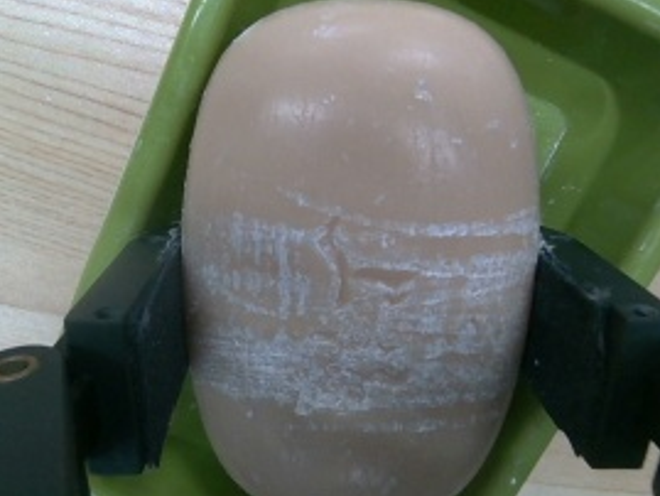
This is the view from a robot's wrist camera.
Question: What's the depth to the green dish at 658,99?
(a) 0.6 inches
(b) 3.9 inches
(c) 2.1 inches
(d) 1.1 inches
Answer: b

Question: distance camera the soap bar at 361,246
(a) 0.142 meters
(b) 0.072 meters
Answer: b

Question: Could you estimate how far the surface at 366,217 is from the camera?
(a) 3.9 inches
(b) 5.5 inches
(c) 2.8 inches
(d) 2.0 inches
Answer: c

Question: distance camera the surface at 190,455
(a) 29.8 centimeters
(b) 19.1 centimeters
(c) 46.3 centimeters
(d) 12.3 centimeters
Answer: d

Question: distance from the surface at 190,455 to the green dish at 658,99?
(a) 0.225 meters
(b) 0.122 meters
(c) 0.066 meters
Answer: b

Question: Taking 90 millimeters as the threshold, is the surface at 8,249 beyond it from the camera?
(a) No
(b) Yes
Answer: b

